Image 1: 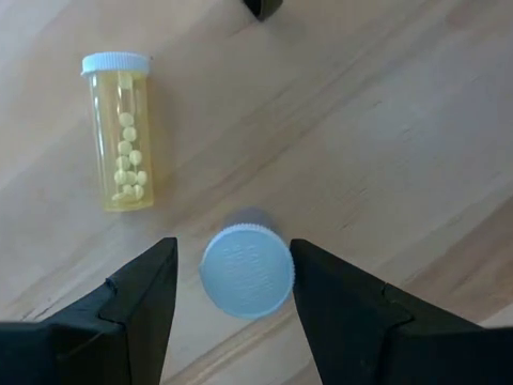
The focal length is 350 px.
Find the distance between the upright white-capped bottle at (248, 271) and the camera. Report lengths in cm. 9.8
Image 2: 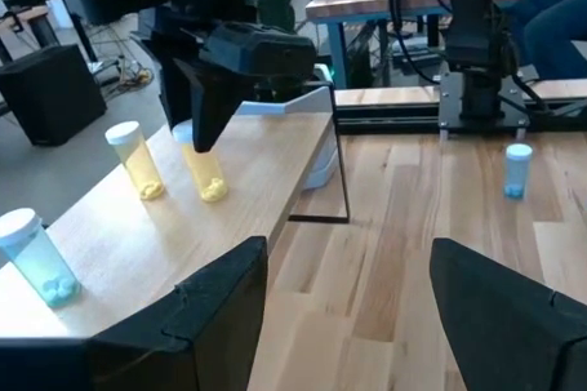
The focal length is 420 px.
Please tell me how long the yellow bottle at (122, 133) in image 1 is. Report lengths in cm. 6.8
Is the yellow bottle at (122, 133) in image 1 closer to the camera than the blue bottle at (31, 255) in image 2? Yes
